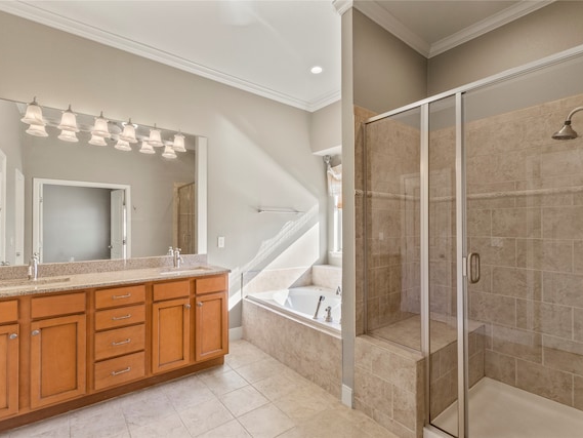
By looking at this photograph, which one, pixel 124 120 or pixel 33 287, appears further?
pixel 124 120

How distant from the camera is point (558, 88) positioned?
189cm

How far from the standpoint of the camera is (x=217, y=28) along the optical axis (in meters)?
2.58

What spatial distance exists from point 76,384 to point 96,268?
0.94 meters

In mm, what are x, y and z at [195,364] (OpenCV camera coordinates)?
(-863, 1297, 2658)

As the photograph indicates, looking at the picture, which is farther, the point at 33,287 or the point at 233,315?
the point at 233,315

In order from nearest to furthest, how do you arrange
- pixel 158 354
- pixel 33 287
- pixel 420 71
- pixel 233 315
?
pixel 33 287, pixel 158 354, pixel 420 71, pixel 233 315

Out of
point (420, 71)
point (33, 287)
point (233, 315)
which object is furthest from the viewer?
point (233, 315)

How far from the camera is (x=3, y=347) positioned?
1794 millimetres

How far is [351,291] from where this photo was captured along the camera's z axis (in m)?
2.28

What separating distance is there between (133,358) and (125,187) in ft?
4.98

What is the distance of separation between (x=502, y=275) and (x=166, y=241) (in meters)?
2.88

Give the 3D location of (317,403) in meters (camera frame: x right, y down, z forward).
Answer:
(0.19, 1.36, 2.24)

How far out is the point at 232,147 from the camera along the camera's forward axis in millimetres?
3459

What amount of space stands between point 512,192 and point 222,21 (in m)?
2.59

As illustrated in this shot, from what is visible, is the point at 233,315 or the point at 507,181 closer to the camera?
the point at 507,181

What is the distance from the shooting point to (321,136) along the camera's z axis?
4.12 m

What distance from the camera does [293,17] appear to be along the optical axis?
2.48 metres

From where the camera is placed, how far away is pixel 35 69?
236 centimetres

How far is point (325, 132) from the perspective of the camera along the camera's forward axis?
160 inches

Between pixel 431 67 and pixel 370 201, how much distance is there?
62.2 inches

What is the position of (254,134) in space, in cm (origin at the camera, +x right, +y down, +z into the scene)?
(-45, -102, 366)

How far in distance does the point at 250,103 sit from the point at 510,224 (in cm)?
288
